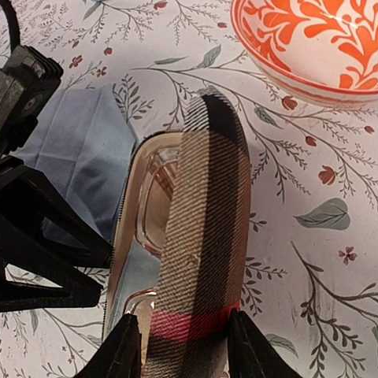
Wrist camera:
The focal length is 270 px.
Describe the move, relative to the hand, that would put the fingertips at the plaid case seen at (198, 229). right by 0.4 cm, then up by 4.3 cm, then forward by 0.2 cm
